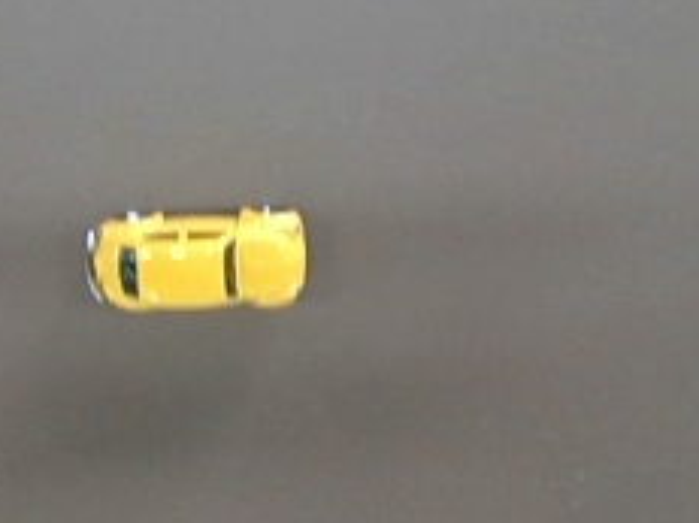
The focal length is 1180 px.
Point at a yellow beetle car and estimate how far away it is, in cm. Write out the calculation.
Position in the image: (149, 264)
Edge pixels: (85, 264), (303, 255)
Size in pixels = sqrt((303 - 85)^2 + (264 - 255)^2) = 218 px
Physical size ≈ 10.8 cm
Distance = focal length * physical size / size in pixels = 1180 * 10.8 / 218 = 58.5 cm
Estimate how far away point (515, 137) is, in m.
0.58
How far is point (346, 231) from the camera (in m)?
0.60
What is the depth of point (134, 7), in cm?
57.0
